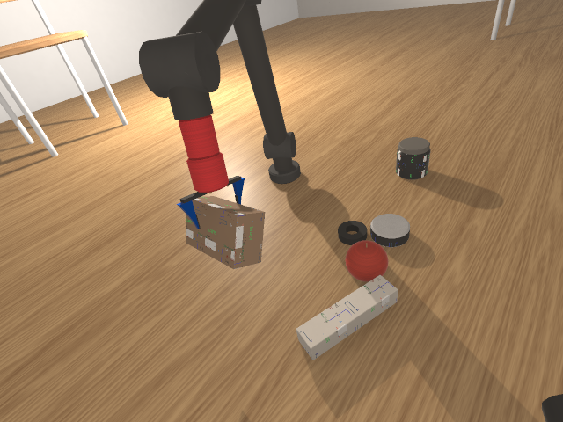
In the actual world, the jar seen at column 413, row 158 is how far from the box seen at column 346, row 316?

Measured point to point, the jar seen at column 413, row 158 and the box seen at column 346, row 316 are 506 millimetres apart.

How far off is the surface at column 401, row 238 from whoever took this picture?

Seen from the camera, the surface at column 401, row 238 lies at a depth of 685 millimetres.

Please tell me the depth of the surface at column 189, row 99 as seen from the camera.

Looking through the camera, the surface at column 189, row 99 is about 442 millimetres away.

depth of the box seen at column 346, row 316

The distance between the lens and the box seen at column 346, row 316 is 542 millimetres.

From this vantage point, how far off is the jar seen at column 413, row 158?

The jar seen at column 413, row 158 is at a depth of 847 millimetres.

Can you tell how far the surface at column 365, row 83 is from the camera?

Along the camera's viewing axis, the surface at column 365, row 83 is 1621 millimetres out.

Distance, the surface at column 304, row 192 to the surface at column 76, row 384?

The straight-line distance between the surface at column 304, row 192 and the surface at column 76, row 384 is 678 millimetres.

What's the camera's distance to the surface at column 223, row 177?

From where the picture was taken, the surface at column 223, row 177 is about 506 millimetres away.

